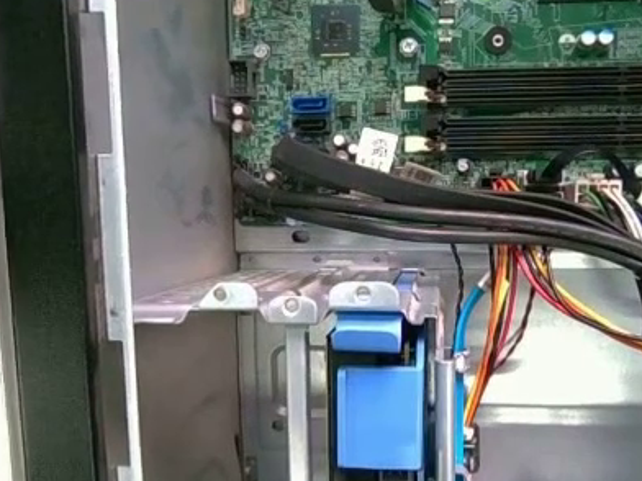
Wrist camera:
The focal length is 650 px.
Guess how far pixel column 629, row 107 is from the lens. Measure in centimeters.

27.3 cm

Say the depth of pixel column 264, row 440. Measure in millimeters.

325 mm

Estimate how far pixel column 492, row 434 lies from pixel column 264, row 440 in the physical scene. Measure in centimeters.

11.5 cm

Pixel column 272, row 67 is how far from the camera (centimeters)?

30.3 cm

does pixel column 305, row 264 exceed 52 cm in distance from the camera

no

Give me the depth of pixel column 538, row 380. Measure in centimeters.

30.4 cm

